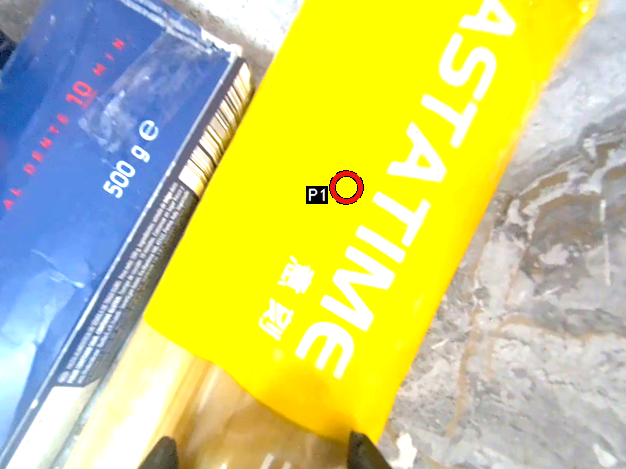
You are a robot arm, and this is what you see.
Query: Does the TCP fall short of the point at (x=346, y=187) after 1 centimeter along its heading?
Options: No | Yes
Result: Yes
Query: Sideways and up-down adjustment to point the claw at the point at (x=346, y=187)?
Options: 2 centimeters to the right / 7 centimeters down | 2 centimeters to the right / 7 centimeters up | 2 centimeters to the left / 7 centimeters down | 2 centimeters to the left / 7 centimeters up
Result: 2 centimeters to the right / 7 centimeters up
